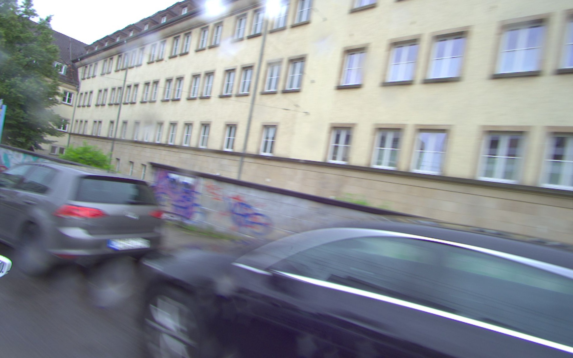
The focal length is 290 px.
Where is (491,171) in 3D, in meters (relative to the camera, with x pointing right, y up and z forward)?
(7.51, 0.57, 10.88)

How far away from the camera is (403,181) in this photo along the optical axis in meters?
12.5

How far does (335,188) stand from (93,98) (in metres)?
38.6

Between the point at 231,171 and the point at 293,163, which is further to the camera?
the point at 231,171

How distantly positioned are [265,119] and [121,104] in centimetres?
2280

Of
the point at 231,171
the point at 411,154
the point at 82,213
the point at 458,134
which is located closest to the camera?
the point at 82,213

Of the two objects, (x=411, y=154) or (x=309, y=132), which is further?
(x=309, y=132)

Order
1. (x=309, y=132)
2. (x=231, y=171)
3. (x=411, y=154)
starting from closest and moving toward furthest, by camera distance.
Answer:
(x=411, y=154) < (x=309, y=132) < (x=231, y=171)

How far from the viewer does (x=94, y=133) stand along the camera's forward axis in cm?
3792

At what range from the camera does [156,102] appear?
2753 centimetres

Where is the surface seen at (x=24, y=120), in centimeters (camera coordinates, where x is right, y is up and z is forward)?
(-1771, 433, 1981)

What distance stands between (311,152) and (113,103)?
2908 cm

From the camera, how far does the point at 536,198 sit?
978 centimetres

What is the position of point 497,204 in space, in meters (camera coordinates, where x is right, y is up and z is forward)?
(7.45, -0.61, 10.44)

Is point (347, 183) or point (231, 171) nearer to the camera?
point (347, 183)

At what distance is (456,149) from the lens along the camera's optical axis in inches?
451

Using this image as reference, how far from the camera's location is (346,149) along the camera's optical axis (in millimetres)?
17696

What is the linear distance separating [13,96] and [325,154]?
1987 cm

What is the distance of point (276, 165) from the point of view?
1720 centimetres

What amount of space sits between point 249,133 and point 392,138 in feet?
30.3

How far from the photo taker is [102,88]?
36978 millimetres

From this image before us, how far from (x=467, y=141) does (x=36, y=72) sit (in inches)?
1040

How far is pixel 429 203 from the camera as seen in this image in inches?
466
